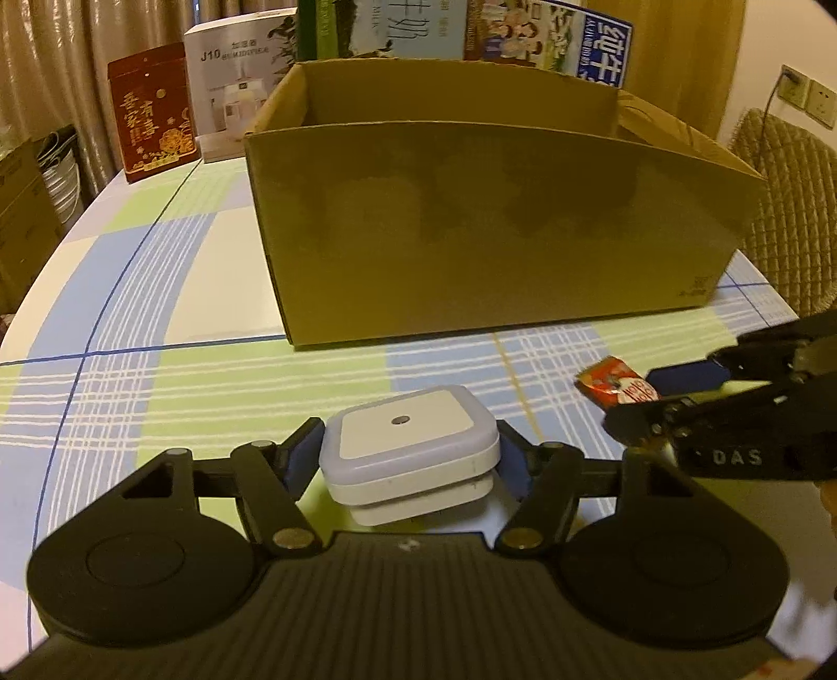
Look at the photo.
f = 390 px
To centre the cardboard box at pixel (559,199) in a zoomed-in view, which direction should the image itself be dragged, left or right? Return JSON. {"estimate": "left"}
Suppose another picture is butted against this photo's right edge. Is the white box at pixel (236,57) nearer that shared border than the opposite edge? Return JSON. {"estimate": "no"}
